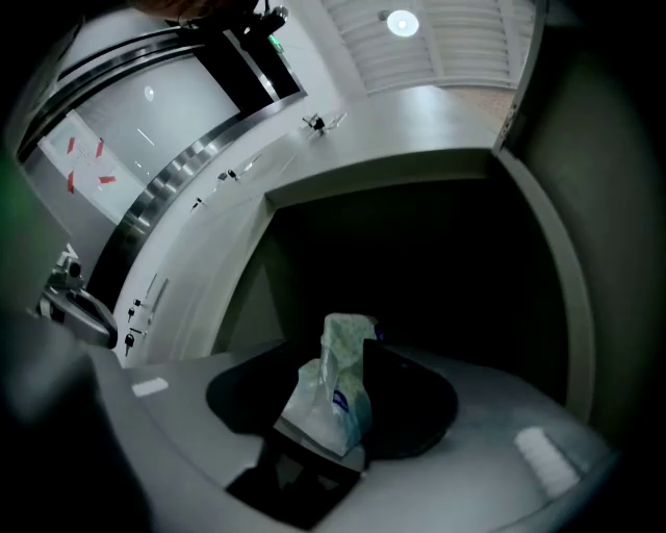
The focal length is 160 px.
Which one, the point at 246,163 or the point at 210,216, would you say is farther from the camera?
the point at 246,163

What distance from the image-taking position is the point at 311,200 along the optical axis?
16.9cm

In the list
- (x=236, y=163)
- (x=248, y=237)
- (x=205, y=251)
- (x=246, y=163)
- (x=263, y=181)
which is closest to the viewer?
(x=248, y=237)

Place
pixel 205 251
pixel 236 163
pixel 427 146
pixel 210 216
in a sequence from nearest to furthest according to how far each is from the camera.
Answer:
pixel 427 146 < pixel 205 251 < pixel 210 216 < pixel 236 163

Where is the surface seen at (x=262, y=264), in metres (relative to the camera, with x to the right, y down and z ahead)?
(-0.092, 0.001, 0.195)

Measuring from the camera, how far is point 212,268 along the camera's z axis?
0.15 m

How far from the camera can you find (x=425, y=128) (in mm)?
118

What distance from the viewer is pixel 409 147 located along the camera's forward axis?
0.357 feet

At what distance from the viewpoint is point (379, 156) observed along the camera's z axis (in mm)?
118

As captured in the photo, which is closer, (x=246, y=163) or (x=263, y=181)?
(x=263, y=181)

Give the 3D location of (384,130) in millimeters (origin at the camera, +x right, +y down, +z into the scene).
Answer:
(60, -157, 147)

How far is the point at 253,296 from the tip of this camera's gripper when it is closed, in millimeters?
118

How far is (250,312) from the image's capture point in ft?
0.57

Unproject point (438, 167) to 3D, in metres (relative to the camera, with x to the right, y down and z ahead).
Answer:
(0.086, -0.080, 0.102)

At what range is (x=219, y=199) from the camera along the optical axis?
34.4 cm

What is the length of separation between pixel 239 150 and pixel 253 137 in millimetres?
156

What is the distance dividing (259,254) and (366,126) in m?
0.23

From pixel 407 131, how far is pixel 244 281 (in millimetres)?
246

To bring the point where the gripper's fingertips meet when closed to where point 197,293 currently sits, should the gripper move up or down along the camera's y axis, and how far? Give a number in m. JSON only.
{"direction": "up", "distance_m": 0.021}

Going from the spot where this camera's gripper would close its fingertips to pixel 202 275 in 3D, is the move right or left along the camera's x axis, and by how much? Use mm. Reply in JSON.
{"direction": "left", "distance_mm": 149}

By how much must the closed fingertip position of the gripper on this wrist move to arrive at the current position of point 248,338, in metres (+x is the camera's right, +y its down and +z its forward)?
(-0.097, 0.039, 0.062)

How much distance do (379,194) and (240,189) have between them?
26.9cm

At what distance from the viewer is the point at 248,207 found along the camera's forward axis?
0.618 ft

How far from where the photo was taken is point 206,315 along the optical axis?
0.409 ft

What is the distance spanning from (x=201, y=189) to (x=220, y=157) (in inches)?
8.36

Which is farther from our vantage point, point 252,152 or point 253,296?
point 252,152

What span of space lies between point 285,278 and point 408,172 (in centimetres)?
20.3
